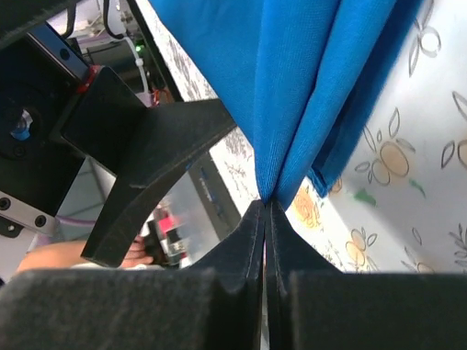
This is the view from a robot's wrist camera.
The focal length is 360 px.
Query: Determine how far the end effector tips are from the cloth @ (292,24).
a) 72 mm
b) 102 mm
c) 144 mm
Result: a
